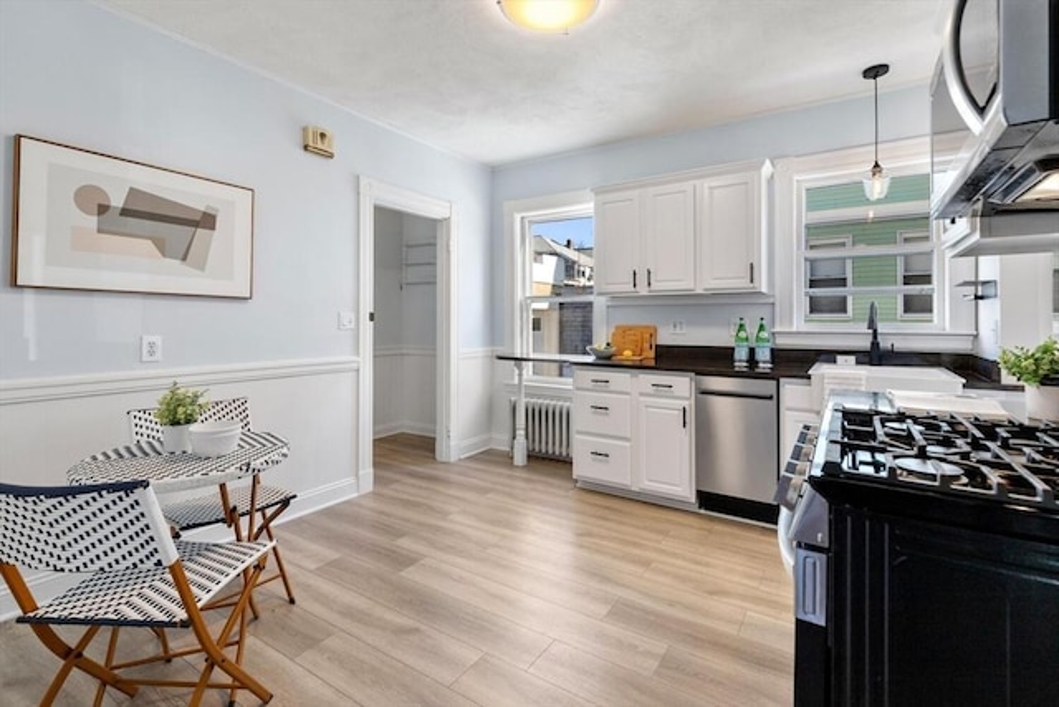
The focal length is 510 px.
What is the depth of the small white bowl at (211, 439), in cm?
185.3
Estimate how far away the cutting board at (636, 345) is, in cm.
399.4
